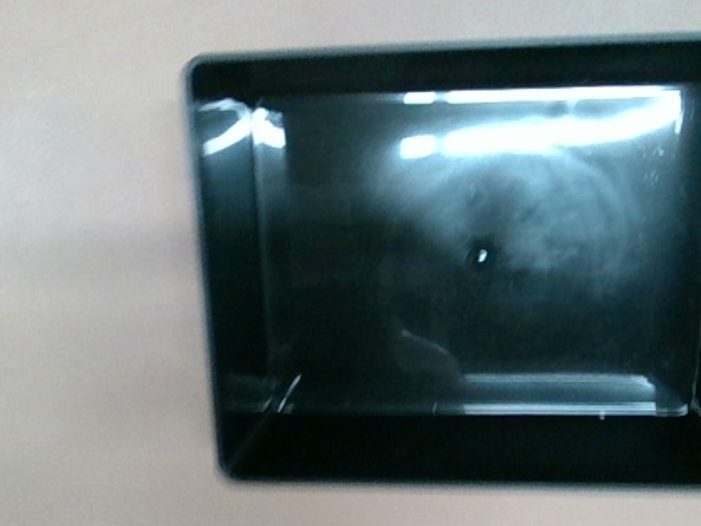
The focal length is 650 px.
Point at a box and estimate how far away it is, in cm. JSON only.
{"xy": [497, 263], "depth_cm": 44.8}
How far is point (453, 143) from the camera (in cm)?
43.0
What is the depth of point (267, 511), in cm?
51.3
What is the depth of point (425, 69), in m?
0.369
